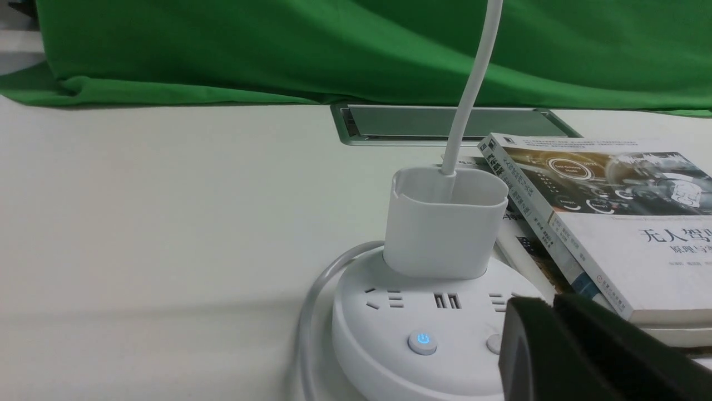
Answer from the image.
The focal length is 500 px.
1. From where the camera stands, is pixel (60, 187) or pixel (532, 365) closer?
Pixel (532, 365).
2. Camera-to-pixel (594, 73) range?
681 mm.
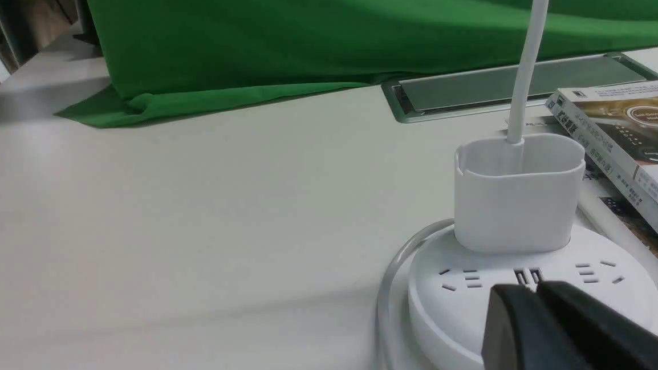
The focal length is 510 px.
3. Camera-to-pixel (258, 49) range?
619 mm.
